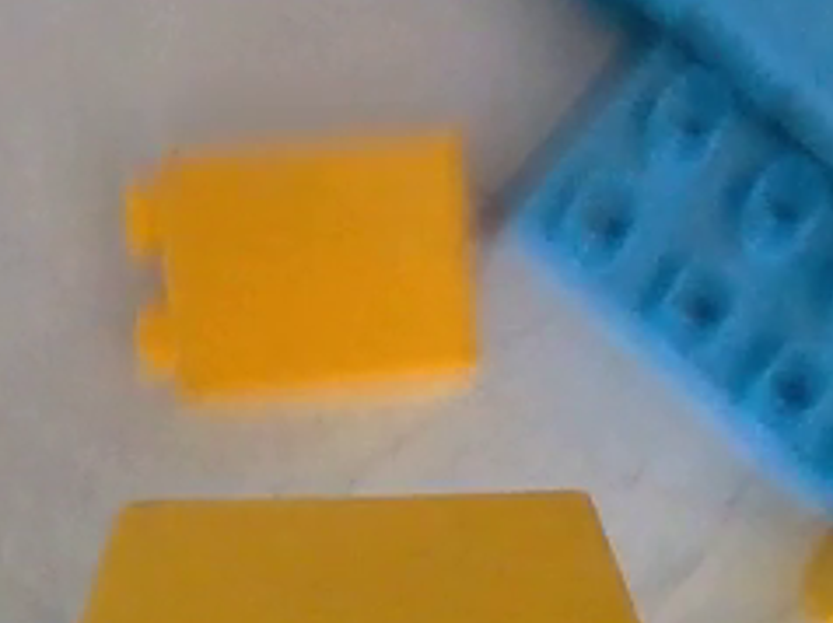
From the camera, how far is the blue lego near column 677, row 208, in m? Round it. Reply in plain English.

The blue lego near column 677, row 208 lies at roughly 0.17 meters from the camera.

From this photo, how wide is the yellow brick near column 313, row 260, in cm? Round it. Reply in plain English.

Edge to edge, the yellow brick near column 313, row 260 spans 4 centimeters.

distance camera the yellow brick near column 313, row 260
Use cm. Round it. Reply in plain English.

Along the camera's viewing axis, the yellow brick near column 313, row 260 is 17 centimeters out.

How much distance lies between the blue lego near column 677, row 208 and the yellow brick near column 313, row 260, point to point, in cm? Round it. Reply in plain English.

Between the blue lego near column 677, row 208 and the yellow brick near column 313, row 260, the distance is 5 centimeters.

